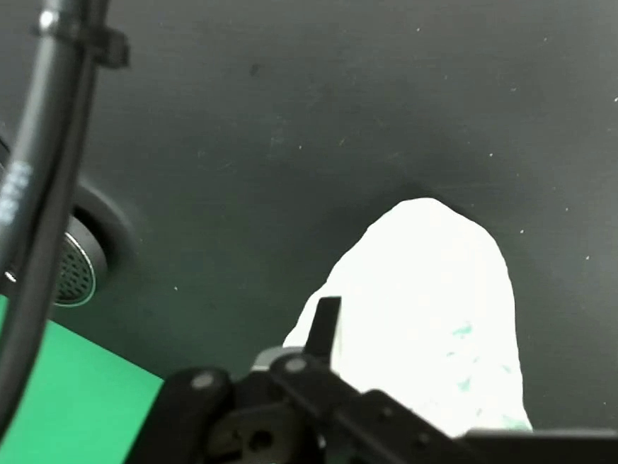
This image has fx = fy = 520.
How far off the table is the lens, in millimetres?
The lens's height over the table is 304 mm.
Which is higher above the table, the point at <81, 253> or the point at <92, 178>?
The one that's higher is the point at <81, 253>.
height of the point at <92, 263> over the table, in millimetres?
Measured up from the table, the point at <92, 263> is at 33 mm.
